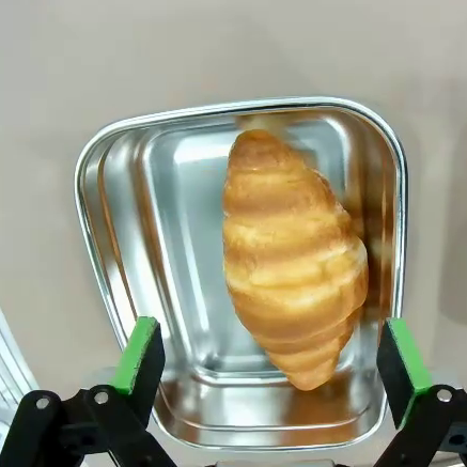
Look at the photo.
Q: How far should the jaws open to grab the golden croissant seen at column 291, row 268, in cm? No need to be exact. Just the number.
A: 7
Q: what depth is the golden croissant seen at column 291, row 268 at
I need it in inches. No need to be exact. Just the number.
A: 6
